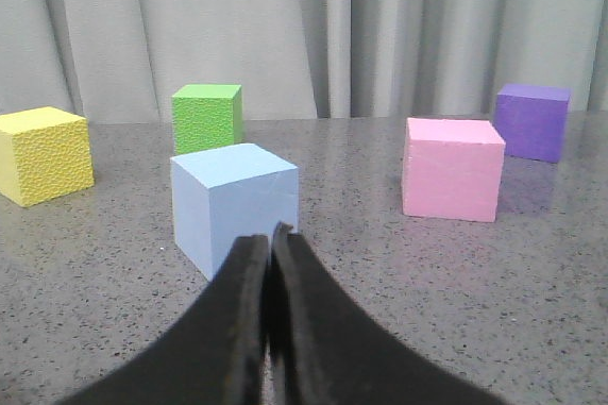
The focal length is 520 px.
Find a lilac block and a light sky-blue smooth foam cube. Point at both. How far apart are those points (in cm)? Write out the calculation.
Lilac block: at (530, 113), depth ≈ 49.0 cm
Light sky-blue smooth foam cube: at (233, 191), depth ≈ 29.2 cm
Offset across the image ≈ 27.0 cm
Depth offset = 49.0 - 29.2 = 19.8 cm
Distance = sqrt(offset across the image^2 + depth offset^2) = sqrt(27.0^2 + 19.8^2) = 33.5 cm
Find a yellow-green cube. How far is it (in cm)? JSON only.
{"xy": [37, 150], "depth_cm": 40.2}
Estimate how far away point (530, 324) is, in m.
0.265
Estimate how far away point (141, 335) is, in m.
0.259
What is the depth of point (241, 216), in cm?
29.9
